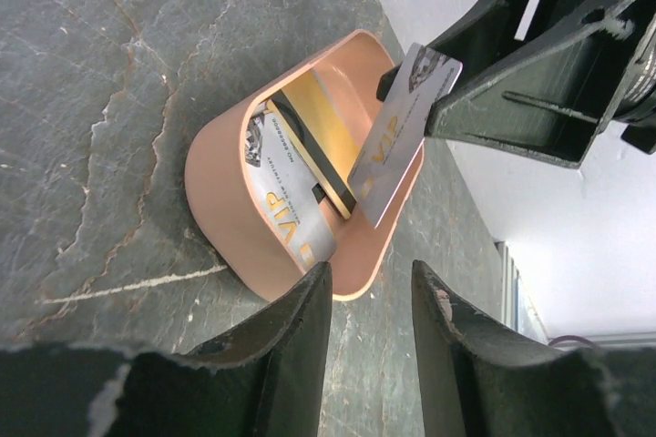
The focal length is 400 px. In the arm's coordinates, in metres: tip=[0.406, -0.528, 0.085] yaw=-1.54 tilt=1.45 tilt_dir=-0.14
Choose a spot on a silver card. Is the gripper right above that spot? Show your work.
Silver card: pixel (429, 70)
Spot straight below the gripper: (247, 299)
Gap right in the image ≈ 0.007 m
Gap up in the image ≈ 0.093 m
Image right, in the arm's axes = (cos(yaw), sin(yaw)) = (cos(-1.54), sin(-1.54)) = (0.031, -1.000)
Image up, in the arm's axes = (-sin(yaw), cos(yaw)) = (1.000, 0.031)
Move = gap right × image right + gap up × image up = 0.007 × (0.031, -1.000) + 0.093 × (1.000, 0.031) = (0.093, -0.004) m
New position = tip + move = (0.406, -0.528) + (0.093, -0.004) = (0.499, -0.532) m
Length of the move = √(0.093² + (-0.004)²) = 0.093 m
Lined up (within 0.02 m)? 0.093 ≥ 0.02, so no
